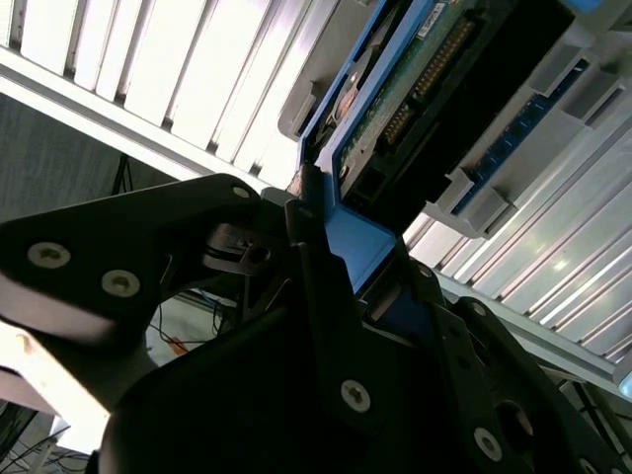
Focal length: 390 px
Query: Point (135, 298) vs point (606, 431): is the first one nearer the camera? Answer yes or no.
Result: yes
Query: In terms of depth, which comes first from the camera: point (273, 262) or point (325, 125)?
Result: point (273, 262)
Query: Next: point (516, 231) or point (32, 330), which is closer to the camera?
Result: point (32, 330)
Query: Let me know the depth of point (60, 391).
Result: 0.064 metres
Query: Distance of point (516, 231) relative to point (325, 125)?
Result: 0.233 metres
